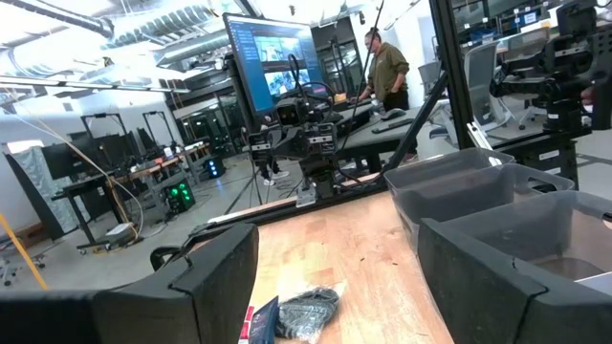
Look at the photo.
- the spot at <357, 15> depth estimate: 4.91 metres.
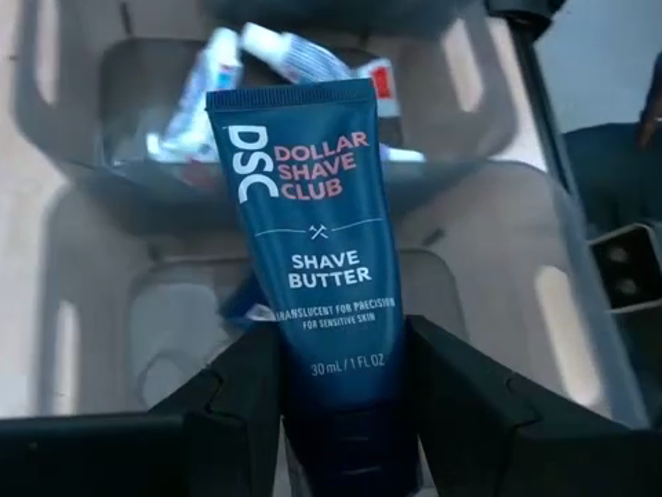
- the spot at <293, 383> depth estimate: 0.09 metres.
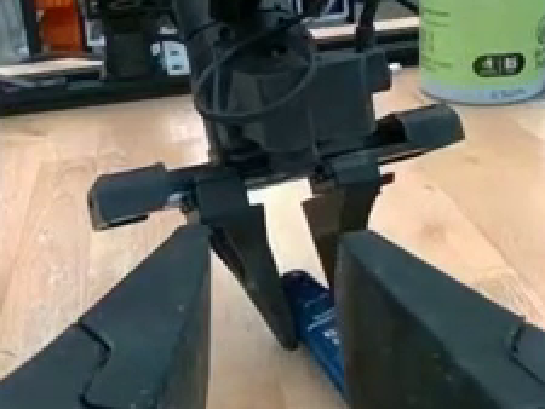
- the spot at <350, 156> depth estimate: 0.36 metres.
